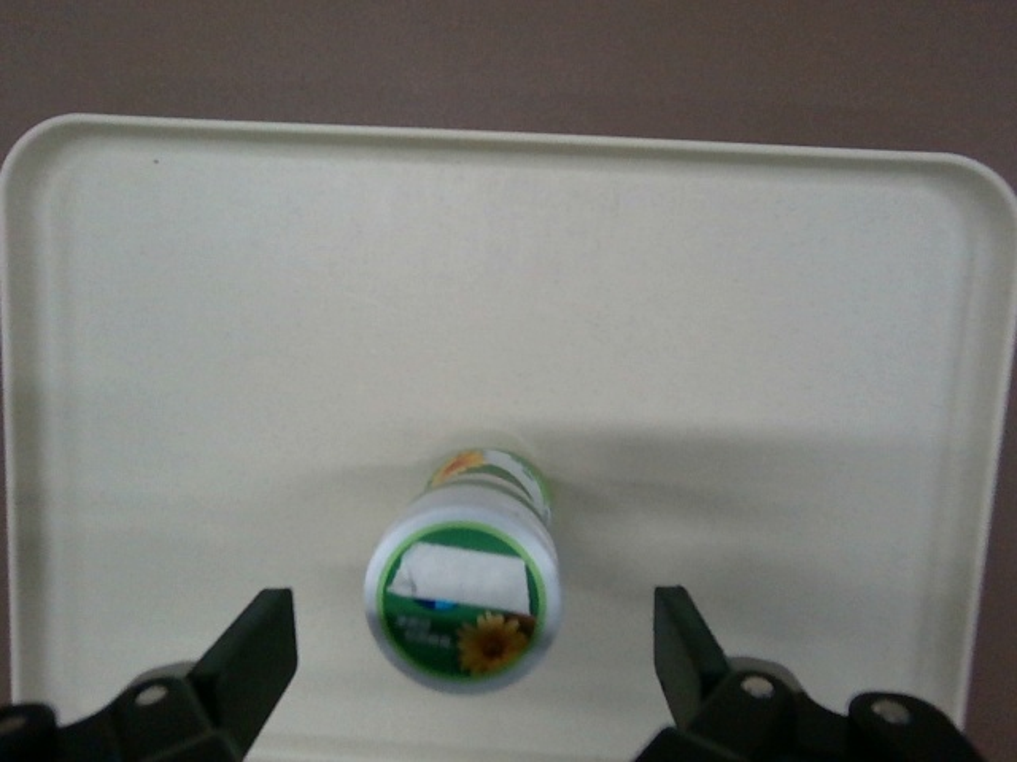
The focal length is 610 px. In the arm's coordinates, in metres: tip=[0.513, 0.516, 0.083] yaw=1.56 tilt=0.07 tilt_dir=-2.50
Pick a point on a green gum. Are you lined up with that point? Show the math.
Green gum: at (463, 588)
Where the gripper would land: (480, 580)
Offset right in the picture ≈ -0.004 m
Offset up in the picture ≈ -0.002 m
Picture right, in the arm's axes = (cos(yaw), sin(yaw)) = (cos(1.56), sin(1.56)) = (0.011, 1.000)
Picture up, in the arm's axes = (-sin(yaw), cos(yaw)) = (-1.000, 0.011)
Move = offset right × picture right + offset up × picture up = -0.004 × (0.011, 1.000) + (-0.002) × (-1.000, 0.011) = (0.002, -0.004) m
Target = tip + move = (0.513, 0.516) + (0.002, -0.004) = (0.515, 0.512) m
Length of the move = √(0.002² + (-0.004)²) = 0.004 m
Lined up (within 0.02 m)? 0.004 < 0.02, so yes
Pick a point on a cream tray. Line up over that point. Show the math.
Cream tray: at (761, 318)
Where the gripper would land: (480, 580)
Offset right in the picture ≈ 0.102 m
Offset up in the picture ≈ 0.070 m
Picture right, in the arm's axes = (cos(yaw), sin(yaw)) = (cos(1.56), sin(1.56)) = (0.011, 1.000)
Picture up, in the arm's axes = (-sin(yaw), cos(yaw)) = (-1.000, 0.011)
Move = offset right × picture right + offset up × picture up = 0.102 × (0.011, 1.000) + 0.070 × (-1.000, 0.011) = (-0.069, 0.103) m
Target = tip + move = (0.513, 0.516) + (-0.069, 0.103) = (0.444, 0.619) m
Length of the move = √((-0.069)² + 0.103²) = 0.124 m
Already lined up (within 0.02 m)? 0.124 ≥ 0.02, so no
